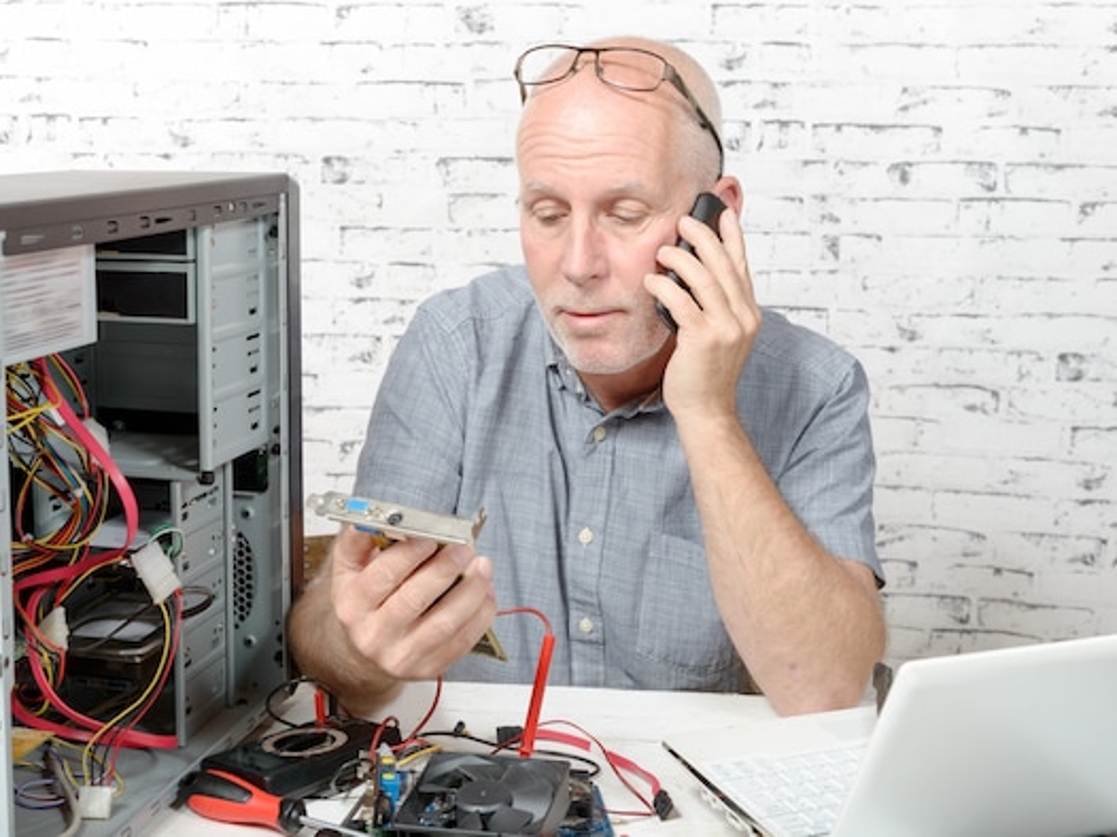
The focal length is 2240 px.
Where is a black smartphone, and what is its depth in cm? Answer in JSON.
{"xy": [710, 219], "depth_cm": 167.4}
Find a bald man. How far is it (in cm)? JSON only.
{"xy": [614, 434], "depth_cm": 175.8}
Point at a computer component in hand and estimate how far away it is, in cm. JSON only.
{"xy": [404, 530], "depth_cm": 130.6}
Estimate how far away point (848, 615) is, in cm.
158.9
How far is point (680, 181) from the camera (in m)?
1.679
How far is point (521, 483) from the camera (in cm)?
177.5
